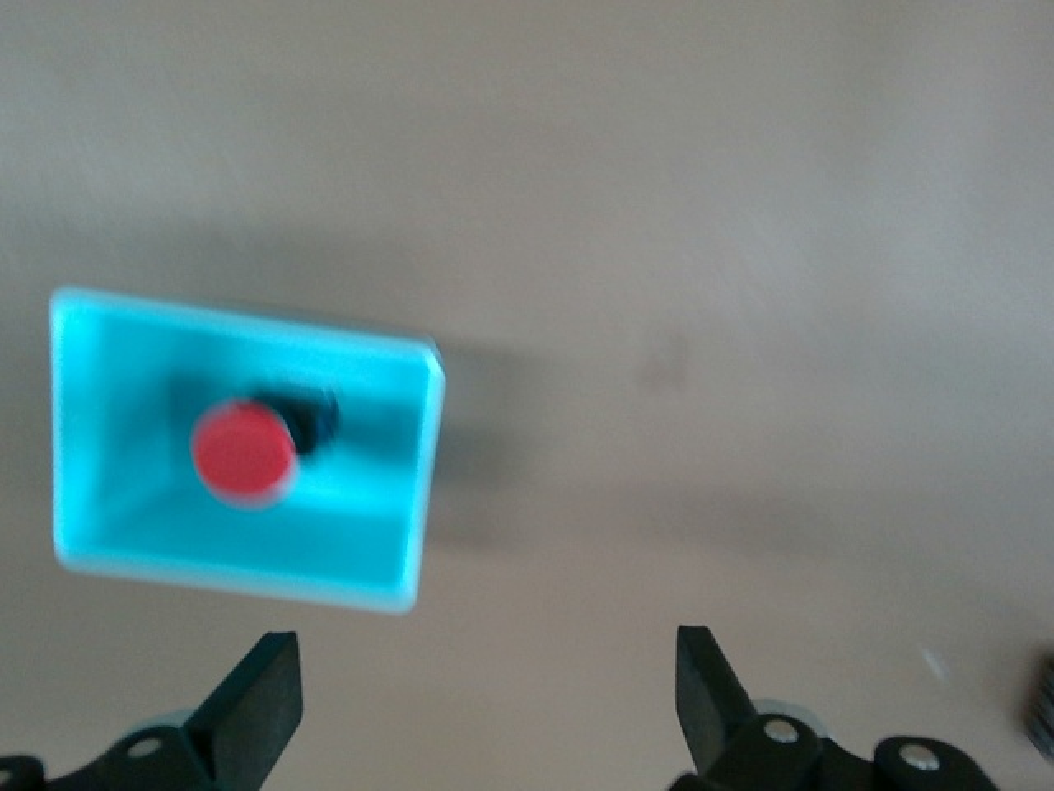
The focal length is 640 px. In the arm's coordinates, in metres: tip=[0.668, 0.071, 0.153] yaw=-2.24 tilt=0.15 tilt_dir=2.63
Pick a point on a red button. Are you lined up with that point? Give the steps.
Red button: at (242, 449)
Going straight down, the gripper lands at: (503, 447)
Gap right in the picture ≈ -0.094 m
Gap up in the picture ≈ 0.029 m
Picture right, in the arm's axes = (cos(yaw), sin(yaw)) = (cos(-2.24), sin(-2.24)) = (-0.620, -0.784)
Picture up, in the arm's axes = (-sin(yaw), cos(yaw)) = (0.784, -0.620)
Move = gap right × picture right + gap up × picture up = -0.094 × (-0.620, -0.784) + 0.029 × (0.784, -0.620) = (0.081, 0.056) m
New position = tip + move = (0.668, 0.071) + (0.081, 0.056) = (0.749, 0.127) m
Distance to move = √(0.081² + 0.056²) = 0.098 m
Lined up (within 0.02 m)? 0.098 ≥ 0.02, so no
